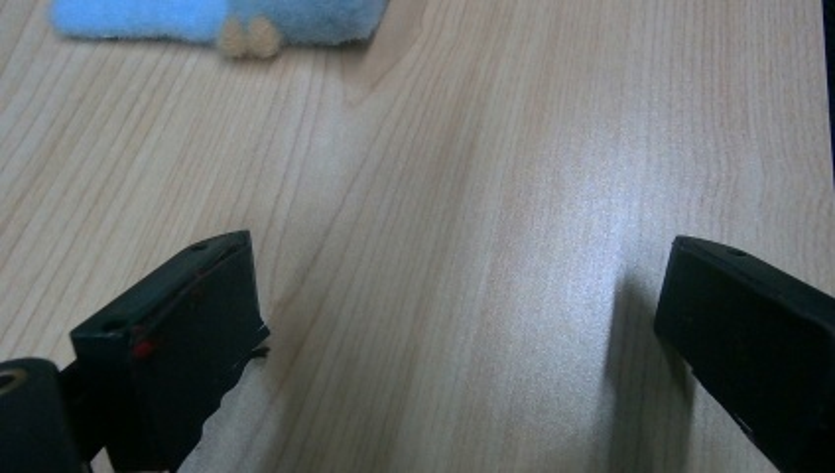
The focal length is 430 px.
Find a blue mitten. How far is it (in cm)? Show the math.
Position in the image: (247, 24)
Endpoints: (56, 28), (375, 28)
Span in the image = 375 - 56 = 319 px
Physical span ≈ 10.0 cm
Depth = focal length × physical span / span in the image = 430 × 10.0 / 319 = 13.5 cm
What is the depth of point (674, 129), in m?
0.12
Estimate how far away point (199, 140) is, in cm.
11.9
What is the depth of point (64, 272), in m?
0.11
